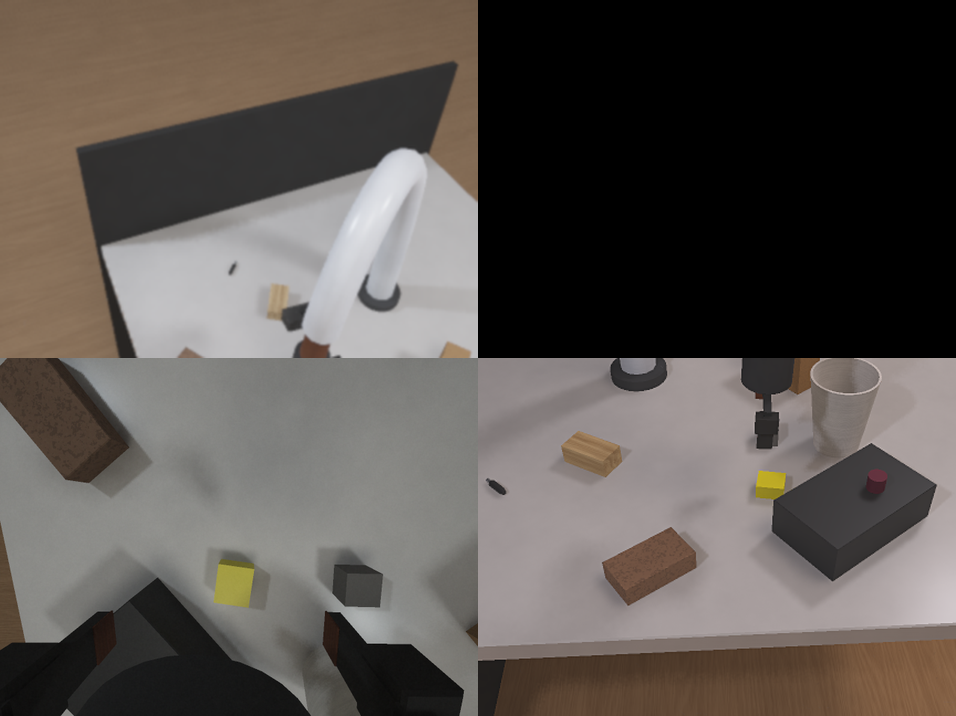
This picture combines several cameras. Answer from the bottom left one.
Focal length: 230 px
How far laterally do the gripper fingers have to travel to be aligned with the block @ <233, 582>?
0.5 cm to the right.
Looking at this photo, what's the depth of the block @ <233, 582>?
About 20.0 cm.
